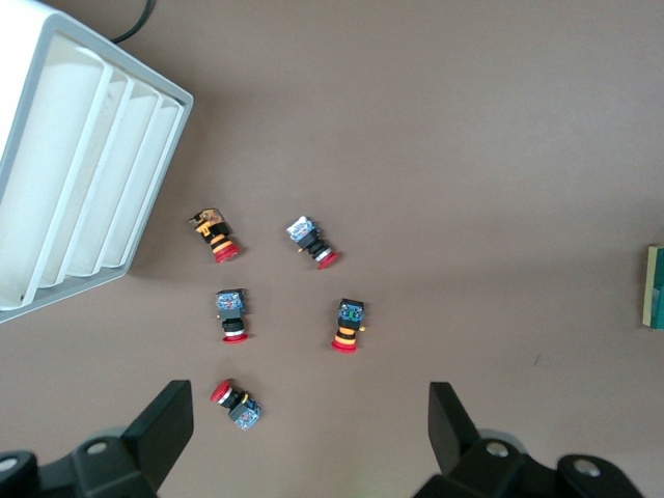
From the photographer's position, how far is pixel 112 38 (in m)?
0.562

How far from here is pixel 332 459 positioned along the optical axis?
25.81 inches

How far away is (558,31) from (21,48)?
0.621 m

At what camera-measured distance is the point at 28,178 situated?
1.127 ft

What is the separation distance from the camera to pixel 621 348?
0.622 metres

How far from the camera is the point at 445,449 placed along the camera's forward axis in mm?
126

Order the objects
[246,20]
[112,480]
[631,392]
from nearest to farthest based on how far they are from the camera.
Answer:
[112,480] → [246,20] → [631,392]

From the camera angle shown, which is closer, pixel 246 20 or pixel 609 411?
pixel 246 20

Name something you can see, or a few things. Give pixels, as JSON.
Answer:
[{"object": "load switch", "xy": [656, 287]}]

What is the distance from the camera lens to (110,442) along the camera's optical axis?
0.111 m

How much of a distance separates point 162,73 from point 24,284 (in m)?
0.342

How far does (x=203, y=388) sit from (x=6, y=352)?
31.8 cm

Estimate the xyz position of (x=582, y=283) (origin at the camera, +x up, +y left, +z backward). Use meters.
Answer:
(-0.046, -0.376, -0.607)

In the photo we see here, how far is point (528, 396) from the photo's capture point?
63.5 cm

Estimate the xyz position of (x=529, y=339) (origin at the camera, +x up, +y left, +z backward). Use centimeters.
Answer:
(-13.4, -30.2, -62.1)

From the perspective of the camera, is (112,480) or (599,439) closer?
(112,480)

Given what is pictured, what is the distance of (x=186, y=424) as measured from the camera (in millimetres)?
146

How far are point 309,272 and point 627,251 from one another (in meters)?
0.479
